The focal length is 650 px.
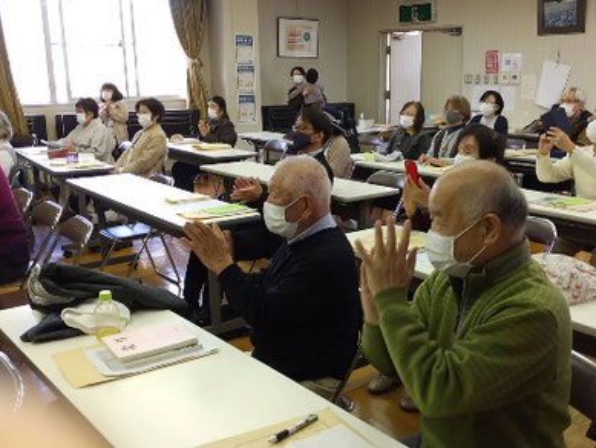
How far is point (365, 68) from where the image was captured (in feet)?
35.0

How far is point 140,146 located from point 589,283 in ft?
14.3

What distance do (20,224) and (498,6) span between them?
23.1ft

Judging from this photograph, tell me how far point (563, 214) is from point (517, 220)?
2.32 metres

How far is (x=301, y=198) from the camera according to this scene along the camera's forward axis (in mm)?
2183

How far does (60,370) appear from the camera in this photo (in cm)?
173

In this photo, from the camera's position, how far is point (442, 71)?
938 cm

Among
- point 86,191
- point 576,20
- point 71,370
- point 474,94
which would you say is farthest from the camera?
point 474,94

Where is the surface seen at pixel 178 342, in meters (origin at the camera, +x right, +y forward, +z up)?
(-0.33, 1.82, -0.33)

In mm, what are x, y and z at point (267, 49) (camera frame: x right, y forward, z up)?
(-469, 10109, 2692)

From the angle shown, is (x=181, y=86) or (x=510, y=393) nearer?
(x=510, y=393)

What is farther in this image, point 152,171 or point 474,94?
point 474,94

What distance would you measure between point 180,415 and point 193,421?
0.15 ft

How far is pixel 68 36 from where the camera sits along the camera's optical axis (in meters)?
8.67

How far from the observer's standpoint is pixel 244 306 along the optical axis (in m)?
2.01

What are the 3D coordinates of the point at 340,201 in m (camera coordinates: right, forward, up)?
(0.28, 4.18, 0.14)

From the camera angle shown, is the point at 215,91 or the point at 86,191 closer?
the point at 86,191

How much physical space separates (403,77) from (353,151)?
3.37 m

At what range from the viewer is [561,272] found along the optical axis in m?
2.19

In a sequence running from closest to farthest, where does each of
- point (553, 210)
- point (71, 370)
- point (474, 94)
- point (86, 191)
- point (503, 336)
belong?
point (503, 336) < point (71, 370) < point (553, 210) < point (86, 191) < point (474, 94)

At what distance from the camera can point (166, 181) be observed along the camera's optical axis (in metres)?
5.00

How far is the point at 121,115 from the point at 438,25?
463 centimetres

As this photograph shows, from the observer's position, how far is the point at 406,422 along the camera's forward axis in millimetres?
2781
